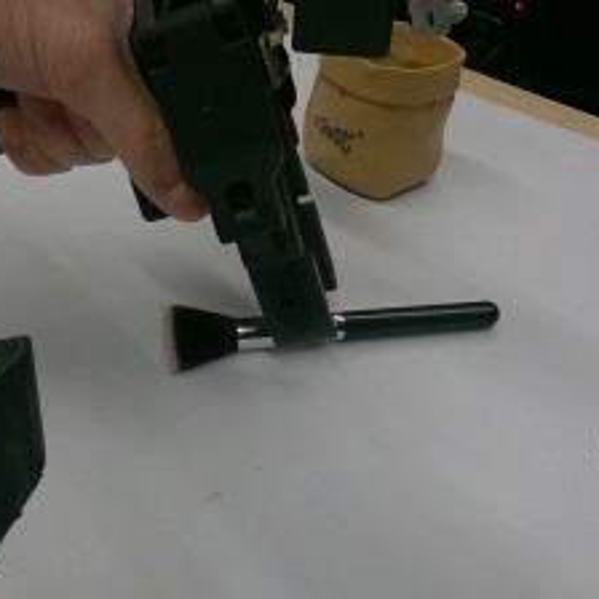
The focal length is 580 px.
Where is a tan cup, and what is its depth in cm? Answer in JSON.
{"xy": [381, 100], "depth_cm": 29.8}
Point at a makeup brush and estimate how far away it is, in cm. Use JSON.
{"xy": [207, 335], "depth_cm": 23.8}
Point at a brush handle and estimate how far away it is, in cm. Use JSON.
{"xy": [450, 316], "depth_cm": 25.5}
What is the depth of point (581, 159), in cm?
38.9
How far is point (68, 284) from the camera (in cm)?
27.3
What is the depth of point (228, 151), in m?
0.162
